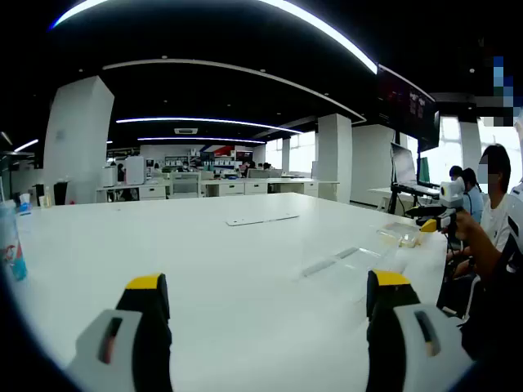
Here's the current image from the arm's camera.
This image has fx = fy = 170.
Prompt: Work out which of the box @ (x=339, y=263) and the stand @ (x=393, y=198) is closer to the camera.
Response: The box.

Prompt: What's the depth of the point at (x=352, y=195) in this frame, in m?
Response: 4.947 m.

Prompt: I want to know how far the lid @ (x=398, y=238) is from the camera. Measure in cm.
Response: 41.2 cm.

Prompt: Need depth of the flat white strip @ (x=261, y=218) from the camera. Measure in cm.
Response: 65.2 cm.

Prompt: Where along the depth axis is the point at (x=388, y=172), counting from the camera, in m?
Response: 3.935 m.

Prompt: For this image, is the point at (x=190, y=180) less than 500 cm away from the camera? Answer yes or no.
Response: Yes.

